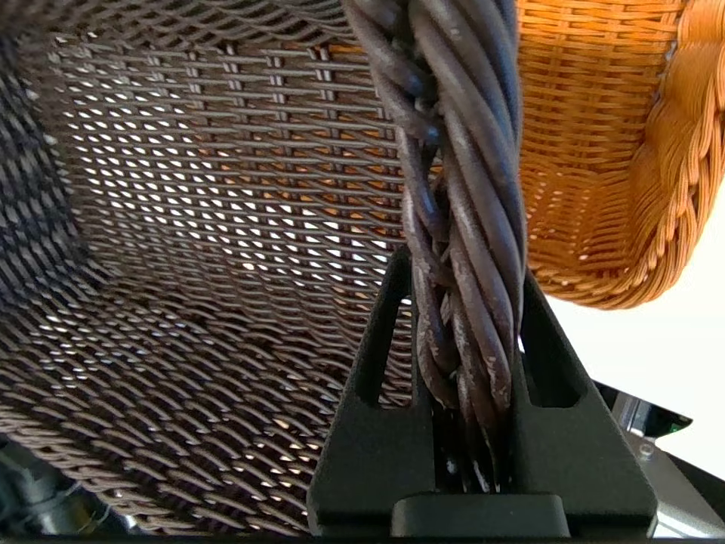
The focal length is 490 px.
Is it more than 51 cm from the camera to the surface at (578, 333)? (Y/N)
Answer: N.
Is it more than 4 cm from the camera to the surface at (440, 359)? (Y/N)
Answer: Y.
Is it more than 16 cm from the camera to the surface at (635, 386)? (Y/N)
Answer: Y.
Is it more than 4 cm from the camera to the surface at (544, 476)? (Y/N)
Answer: Y.
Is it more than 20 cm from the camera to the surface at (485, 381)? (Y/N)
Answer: N.
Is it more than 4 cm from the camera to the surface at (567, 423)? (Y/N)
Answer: Y.
